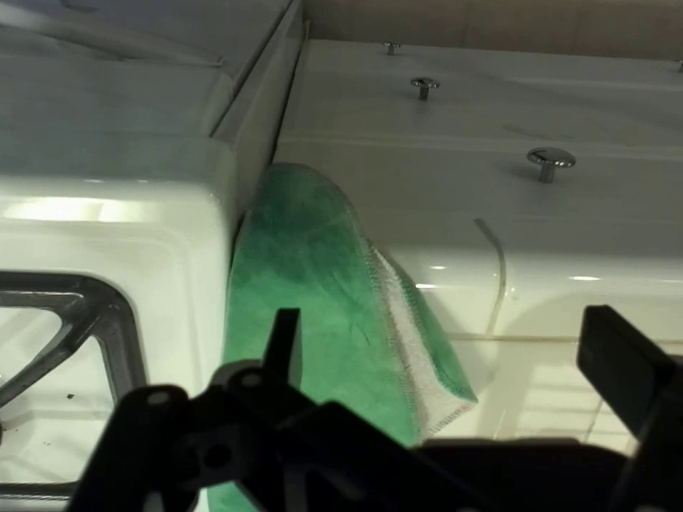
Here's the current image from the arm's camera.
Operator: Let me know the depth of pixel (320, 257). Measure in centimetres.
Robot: 21
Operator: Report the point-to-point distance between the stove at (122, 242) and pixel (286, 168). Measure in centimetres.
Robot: 8
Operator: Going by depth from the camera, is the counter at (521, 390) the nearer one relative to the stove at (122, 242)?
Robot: no
